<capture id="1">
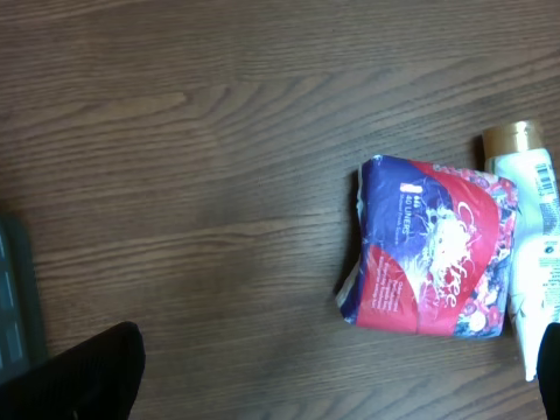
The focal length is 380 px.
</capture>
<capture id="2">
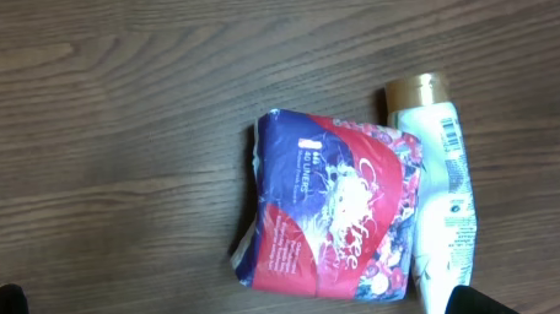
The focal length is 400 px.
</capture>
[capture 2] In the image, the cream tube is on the right.
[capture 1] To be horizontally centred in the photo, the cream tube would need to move left.
